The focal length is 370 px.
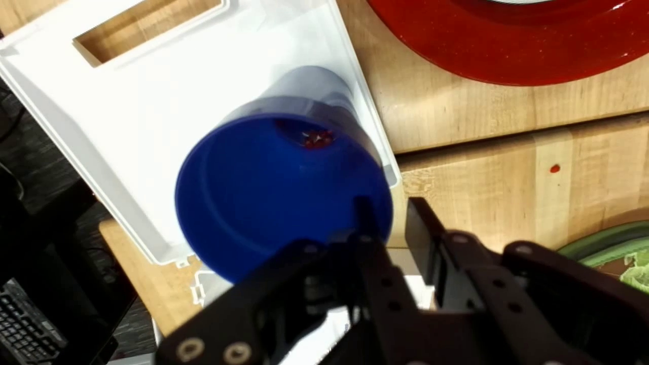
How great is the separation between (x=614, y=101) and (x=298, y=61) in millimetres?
233

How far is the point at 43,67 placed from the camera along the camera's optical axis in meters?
0.274

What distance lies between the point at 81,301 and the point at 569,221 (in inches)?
38.91

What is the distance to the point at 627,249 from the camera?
297 millimetres

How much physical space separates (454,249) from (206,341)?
0.263 feet

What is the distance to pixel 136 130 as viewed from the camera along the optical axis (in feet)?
0.981

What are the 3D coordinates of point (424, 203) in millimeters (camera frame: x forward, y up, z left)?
(159, -9, -43)

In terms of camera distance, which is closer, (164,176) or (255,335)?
(255,335)

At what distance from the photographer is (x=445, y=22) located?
0.780 feet

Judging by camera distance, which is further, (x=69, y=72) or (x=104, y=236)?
(x=104, y=236)

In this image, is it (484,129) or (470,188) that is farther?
(470,188)

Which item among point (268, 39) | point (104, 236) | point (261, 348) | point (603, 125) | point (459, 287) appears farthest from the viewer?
point (104, 236)

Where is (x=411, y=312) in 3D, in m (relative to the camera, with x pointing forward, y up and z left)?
(0.085, -0.030, -0.020)

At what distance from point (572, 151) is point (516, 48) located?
0.351 feet

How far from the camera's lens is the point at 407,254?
0.344 meters

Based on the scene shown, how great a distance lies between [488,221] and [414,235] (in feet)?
0.637

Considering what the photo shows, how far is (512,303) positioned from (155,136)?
0.943 ft

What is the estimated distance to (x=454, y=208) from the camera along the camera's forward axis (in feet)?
1.055

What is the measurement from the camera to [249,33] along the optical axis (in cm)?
26.1

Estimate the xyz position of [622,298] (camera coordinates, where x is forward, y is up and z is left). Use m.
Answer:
(0.097, -0.030, -0.077)

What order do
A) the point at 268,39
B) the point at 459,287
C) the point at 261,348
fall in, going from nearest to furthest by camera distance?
the point at 261,348 < the point at 459,287 < the point at 268,39

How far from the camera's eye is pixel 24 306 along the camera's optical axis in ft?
2.553

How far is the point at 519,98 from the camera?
27.7 cm
